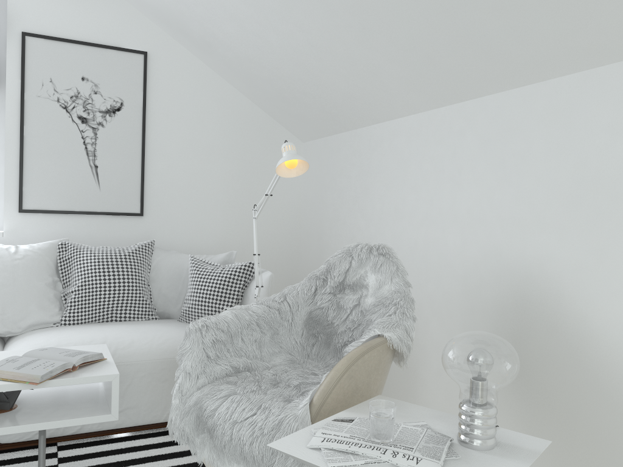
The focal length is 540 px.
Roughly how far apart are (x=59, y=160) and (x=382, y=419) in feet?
9.21

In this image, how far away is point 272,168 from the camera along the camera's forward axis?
395 cm

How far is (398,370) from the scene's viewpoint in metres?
2.91

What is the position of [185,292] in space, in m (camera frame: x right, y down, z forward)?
(-0.73, 0.34, 3.13)

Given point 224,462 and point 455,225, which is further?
point 455,225

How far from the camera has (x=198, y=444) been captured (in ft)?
5.85

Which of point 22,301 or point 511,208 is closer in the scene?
point 511,208

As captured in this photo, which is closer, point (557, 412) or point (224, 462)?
point (224, 462)

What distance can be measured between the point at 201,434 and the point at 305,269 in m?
2.25

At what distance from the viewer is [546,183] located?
6.78 ft

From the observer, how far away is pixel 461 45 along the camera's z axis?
84.8 inches

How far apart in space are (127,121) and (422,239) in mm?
2043

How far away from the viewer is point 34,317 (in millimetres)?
2748

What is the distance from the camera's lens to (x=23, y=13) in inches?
126

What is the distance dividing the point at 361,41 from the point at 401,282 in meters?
1.15

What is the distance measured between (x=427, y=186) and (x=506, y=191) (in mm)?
526

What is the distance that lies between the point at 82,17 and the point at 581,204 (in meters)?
3.04

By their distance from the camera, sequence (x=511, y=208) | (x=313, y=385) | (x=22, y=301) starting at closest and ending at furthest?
(x=313, y=385) → (x=511, y=208) → (x=22, y=301)

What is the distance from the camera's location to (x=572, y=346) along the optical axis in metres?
1.95

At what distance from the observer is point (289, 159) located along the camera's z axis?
2126 mm

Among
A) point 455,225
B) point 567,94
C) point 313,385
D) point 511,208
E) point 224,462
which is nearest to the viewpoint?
point 224,462

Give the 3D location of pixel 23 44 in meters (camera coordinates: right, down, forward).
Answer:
(-1.71, -1.12, 3.20)

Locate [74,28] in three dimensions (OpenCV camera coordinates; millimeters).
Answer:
(-1463, -1267, 3330)
